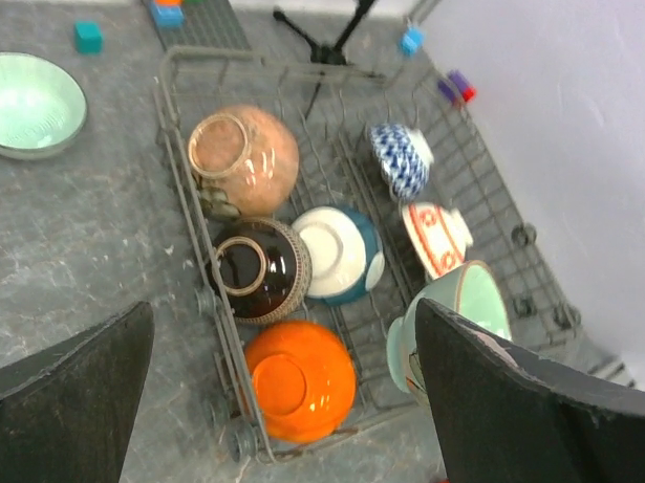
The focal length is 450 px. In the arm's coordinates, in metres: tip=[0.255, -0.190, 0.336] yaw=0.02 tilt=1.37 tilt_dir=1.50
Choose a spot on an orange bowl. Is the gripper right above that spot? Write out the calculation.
Orange bowl: at (301, 367)
Spot straight below the gripper: (141, 421)
Error right in the image ≈ 0.116 m
Error up in the image ≈ 0.039 m
Image right, in the arm's axes = (cos(yaw), sin(yaw)) = (cos(0.02), sin(0.02)) = (1.000, 0.020)
Image up, in the arm's axes = (-sin(yaw), cos(yaw)) = (-0.020, 1.000)
Move = error right * image right + error up * image up = 0.116 * (1.000, 0.020) + 0.039 * (-0.020, 1.000) = (0.115, 0.041) m
Target = tip + move = (0.255, -0.190) + (0.115, 0.041) = (0.370, -0.149) m
Distance to move = sqrt(0.115^2 + 0.041^2) = 0.122 m
Lined up (within 0.02 m)? 0.122 >= 0.02, so no
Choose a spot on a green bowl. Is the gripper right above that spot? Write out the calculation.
Green bowl: at (17, 96)
Spot straight below the gripper: (141, 421)
Error right in the image ≈ -0.167 m
Error up in the image ≈ 0.291 m
Image right, in the arm's axes = (cos(yaw), sin(yaw)) = (cos(0.02), sin(0.02)) = (1.000, 0.020)
Image up, in the arm's axes = (-sin(yaw), cos(yaw)) = (-0.020, 1.000)
Move = error right * image right + error up * image up = -0.167 * (1.000, 0.020) + 0.291 * (-0.020, 1.000) = (-0.173, 0.288) m
Target = tip + move = (0.255, -0.190) + (-0.173, 0.288) = (0.082, 0.098) m
Distance to move = sqrt((-0.173)^2 + 0.288^2) = 0.336 m
Lined up (within 0.02 m)? 0.336 >= 0.02, so no
